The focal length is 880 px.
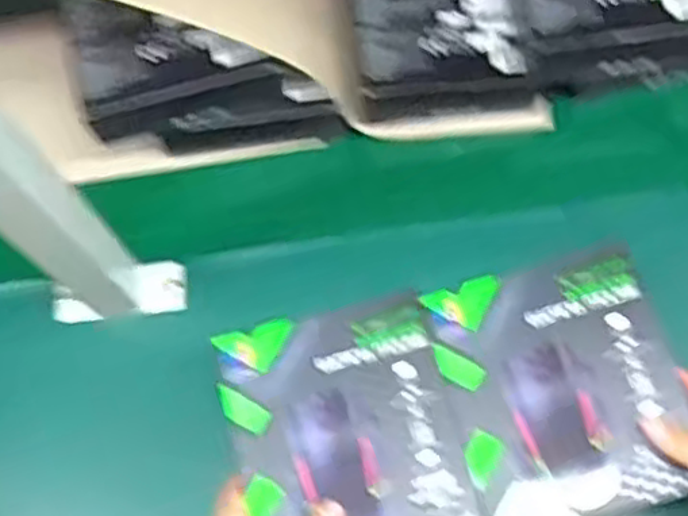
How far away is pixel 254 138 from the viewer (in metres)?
0.758

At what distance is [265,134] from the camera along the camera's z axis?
2.475 ft

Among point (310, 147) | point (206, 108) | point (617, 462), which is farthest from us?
point (310, 147)

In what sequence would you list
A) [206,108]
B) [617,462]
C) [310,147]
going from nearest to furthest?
[617,462] → [206,108] → [310,147]

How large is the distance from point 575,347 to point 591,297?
39 millimetres

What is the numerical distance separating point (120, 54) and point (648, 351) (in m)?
0.457

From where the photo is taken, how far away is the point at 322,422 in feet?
2.059

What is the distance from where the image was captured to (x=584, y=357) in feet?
2.015

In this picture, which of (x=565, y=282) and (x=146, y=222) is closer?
(x=565, y=282)

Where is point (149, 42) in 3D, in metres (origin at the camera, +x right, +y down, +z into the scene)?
(-0.151, -0.168, 0.687)

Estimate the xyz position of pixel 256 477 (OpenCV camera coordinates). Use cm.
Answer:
(-6.1, 15.3, 62.0)

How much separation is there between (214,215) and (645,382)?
408 millimetres

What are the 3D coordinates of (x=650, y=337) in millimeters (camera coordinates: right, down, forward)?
(215, 56, 605)

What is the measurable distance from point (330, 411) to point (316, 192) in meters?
0.240

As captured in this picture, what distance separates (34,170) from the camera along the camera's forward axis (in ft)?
1.686

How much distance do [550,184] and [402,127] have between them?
0.276 meters

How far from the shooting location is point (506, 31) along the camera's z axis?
0.725m

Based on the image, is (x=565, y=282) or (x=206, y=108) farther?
(x=206, y=108)

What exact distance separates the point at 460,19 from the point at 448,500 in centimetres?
39.0

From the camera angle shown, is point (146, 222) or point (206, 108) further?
point (146, 222)

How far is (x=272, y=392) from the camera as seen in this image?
635 millimetres

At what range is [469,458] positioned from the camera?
61.1cm

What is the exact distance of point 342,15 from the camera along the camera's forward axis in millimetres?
737
